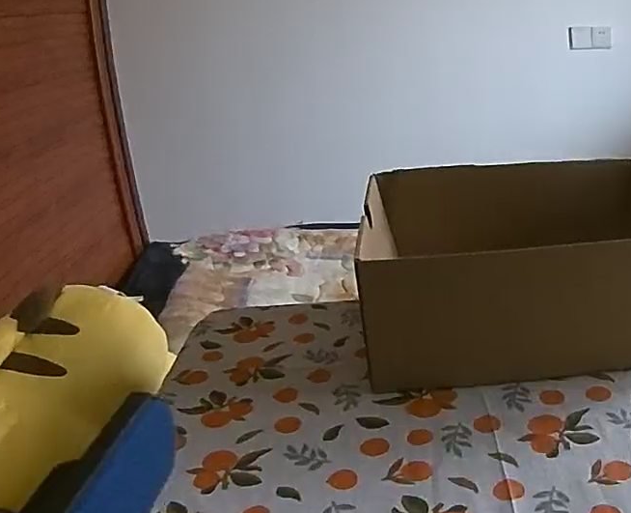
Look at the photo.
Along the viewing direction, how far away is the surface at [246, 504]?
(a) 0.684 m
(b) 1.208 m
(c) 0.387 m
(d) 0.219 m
c
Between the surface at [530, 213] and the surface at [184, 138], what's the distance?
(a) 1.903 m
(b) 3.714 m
a
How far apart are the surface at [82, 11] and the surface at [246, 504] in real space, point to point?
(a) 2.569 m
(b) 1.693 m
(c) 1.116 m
c
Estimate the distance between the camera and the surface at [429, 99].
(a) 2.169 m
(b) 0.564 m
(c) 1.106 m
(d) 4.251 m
a
